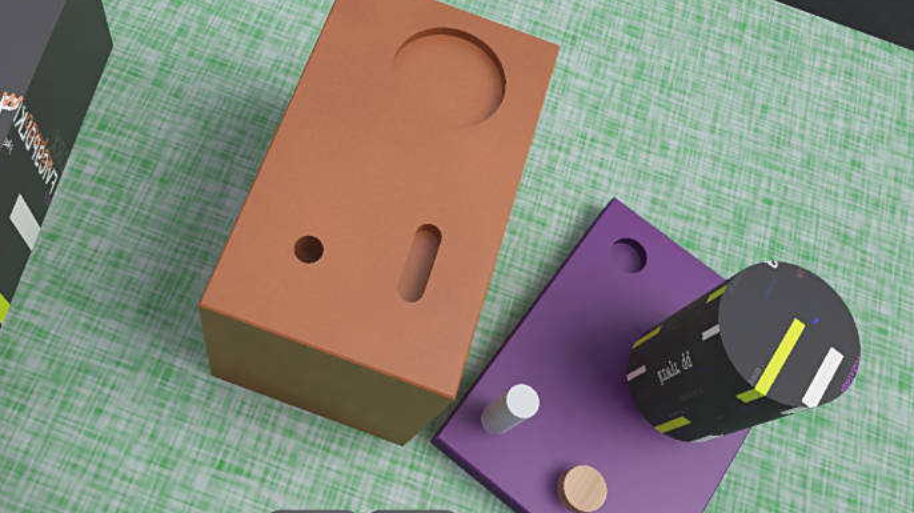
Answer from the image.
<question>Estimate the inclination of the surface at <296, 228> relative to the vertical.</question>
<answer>90°</answer>
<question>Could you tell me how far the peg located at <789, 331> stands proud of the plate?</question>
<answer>6 cm</answer>
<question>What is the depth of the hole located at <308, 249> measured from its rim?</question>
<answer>1 cm</answer>
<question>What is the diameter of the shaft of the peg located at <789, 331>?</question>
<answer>4 cm</answer>
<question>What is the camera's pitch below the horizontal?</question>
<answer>67°</answer>
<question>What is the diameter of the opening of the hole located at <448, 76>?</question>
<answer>3 cm</answer>
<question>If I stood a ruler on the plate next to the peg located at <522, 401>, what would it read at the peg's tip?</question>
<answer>3 cm</answer>
